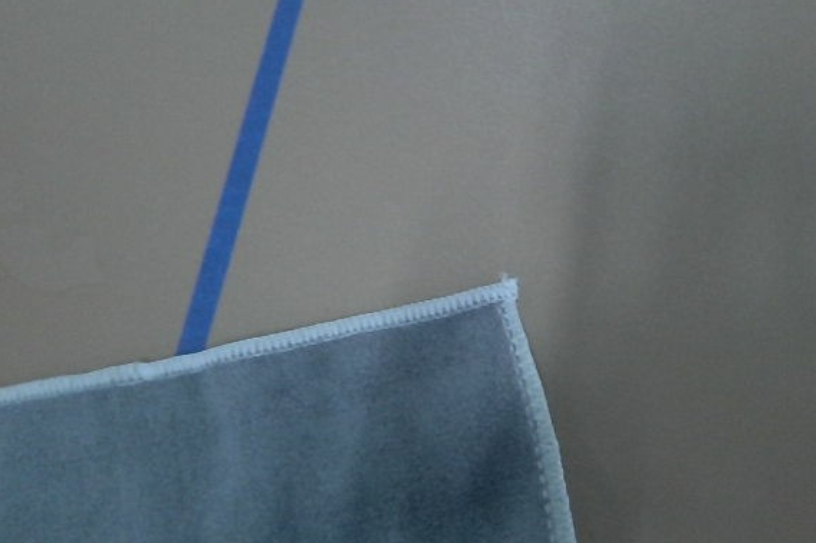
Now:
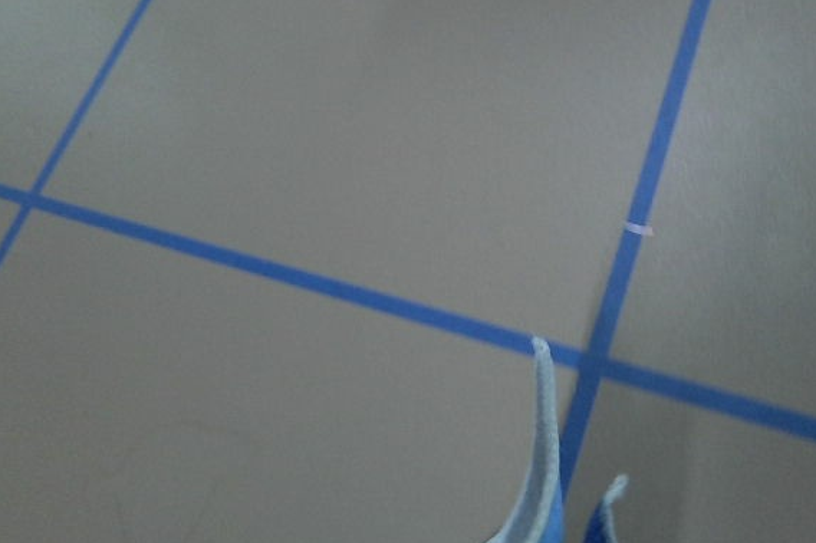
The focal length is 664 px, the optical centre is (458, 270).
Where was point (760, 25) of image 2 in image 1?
out of view
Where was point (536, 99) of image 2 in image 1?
out of view
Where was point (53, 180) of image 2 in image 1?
out of view
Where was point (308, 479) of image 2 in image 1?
out of view
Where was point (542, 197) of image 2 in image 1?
out of view
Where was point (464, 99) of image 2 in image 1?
out of view
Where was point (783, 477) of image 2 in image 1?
out of view
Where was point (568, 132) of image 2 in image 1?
out of view
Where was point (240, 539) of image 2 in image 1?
out of view
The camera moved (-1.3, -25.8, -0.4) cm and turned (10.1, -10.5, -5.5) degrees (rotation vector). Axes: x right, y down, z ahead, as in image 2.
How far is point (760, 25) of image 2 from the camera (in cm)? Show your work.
In image 1: out of view, so can't triangulate
Estimated depth ≈ 36.2 cm
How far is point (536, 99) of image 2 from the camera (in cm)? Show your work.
In image 1: out of view, so can't triangulate
Estimated depth ≈ 38.3 cm
